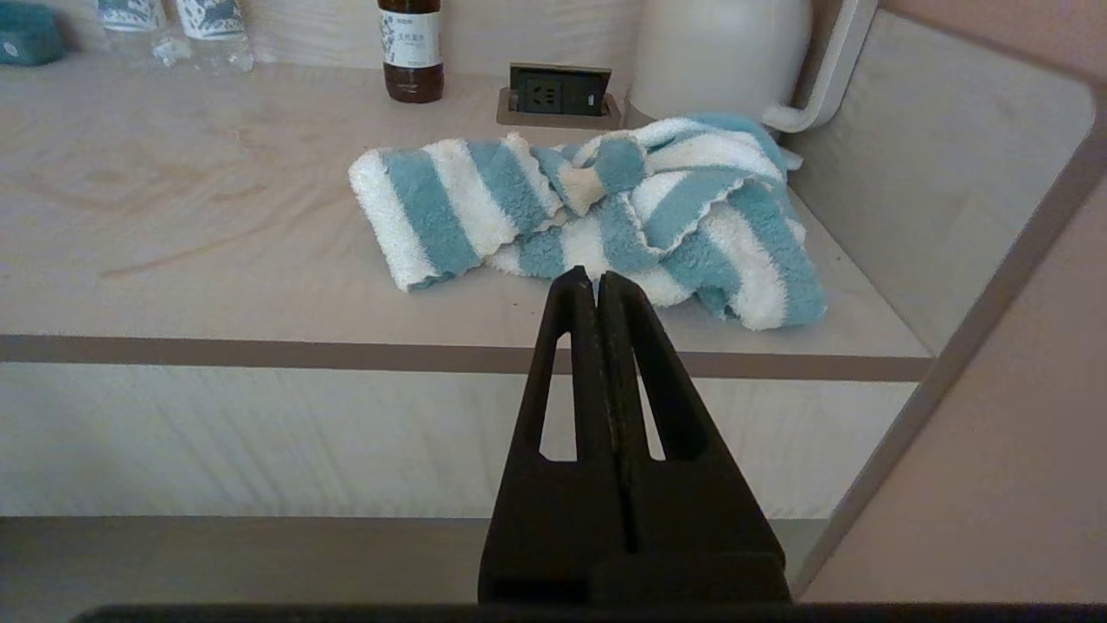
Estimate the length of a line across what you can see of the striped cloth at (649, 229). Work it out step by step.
Real size ≈ 27.1 cm
Endpoints: (385, 255), (796, 216)
Size in the image = √((796 − 385)² + (255 − 216)²) = 413 px
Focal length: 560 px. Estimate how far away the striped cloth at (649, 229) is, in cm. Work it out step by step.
Depth = focal length × real size / size in the image = 560 × 27.1 / 413 = 36.7 cm
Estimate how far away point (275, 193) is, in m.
0.471
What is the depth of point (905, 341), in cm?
36.6
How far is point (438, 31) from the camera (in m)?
0.637
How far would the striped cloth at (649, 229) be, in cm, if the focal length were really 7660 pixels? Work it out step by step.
Depth = focal length × real size / size in the image = 7660 × 27.1 / 413 = 502.6 cm
